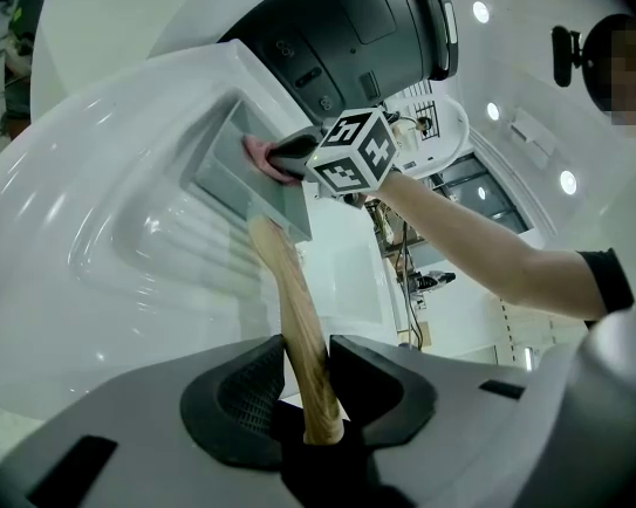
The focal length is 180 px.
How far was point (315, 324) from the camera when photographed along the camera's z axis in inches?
4.12

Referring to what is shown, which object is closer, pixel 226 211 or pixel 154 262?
pixel 154 262

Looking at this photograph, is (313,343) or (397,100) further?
(397,100)

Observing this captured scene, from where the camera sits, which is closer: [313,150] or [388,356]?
[388,356]

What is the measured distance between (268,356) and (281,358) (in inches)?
0.74

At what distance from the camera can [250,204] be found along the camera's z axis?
163 mm

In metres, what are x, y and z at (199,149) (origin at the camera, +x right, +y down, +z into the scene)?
(-0.108, -0.097, 0.127)

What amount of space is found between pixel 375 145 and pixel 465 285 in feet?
15.209

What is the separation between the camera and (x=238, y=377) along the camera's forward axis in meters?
0.057

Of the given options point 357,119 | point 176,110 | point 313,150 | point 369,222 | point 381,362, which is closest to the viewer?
point 381,362

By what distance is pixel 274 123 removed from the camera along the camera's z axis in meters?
0.259

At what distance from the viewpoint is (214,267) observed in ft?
0.419

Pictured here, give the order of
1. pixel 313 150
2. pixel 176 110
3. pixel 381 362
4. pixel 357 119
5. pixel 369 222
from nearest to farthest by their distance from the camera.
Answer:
pixel 381 362 < pixel 176 110 < pixel 357 119 < pixel 313 150 < pixel 369 222

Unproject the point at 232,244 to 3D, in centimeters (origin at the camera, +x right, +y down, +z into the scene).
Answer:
(-7.9, -0.9, 15.2)

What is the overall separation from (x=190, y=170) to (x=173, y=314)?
0.375 ft

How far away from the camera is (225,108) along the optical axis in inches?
6.48

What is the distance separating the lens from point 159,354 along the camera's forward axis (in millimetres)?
69

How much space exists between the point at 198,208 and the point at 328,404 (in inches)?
6.54

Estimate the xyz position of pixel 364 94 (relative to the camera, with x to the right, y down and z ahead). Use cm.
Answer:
(17.3, -55.7, 48.1)

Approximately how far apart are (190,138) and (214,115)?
2.45 inches

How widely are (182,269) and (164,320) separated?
0.035 metres

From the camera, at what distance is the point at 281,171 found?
10.94 inches

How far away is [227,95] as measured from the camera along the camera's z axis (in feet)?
0.546
